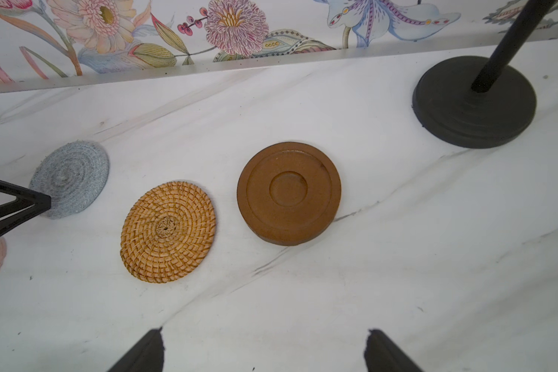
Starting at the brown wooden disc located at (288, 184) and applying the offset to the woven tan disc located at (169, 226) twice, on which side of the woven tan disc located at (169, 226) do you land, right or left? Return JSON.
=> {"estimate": "left"}
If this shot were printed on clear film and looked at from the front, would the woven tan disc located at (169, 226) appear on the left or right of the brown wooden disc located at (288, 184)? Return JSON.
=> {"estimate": "left"}
